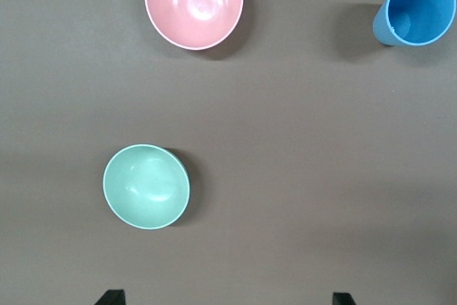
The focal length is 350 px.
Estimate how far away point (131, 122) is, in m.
0.569
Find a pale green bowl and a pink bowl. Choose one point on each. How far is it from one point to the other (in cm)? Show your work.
Pale green bowl: at (146, 185), depth ≈ 58.6 cm
Pink bowl: at (194, 0), depth ≈ 51.4 cm
Offset in the image plane ≈ 29.0 cm
Depth offset = 58.6 − 51.4 = 7.2 cm
Distance = √(offset in the image plane² + depth offset²) = √(29.0² + 7.2²) = 29.9 cm
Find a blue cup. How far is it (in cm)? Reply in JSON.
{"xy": [413, 9], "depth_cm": 49.5}
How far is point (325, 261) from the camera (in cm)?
60.6
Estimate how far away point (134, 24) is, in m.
0.535
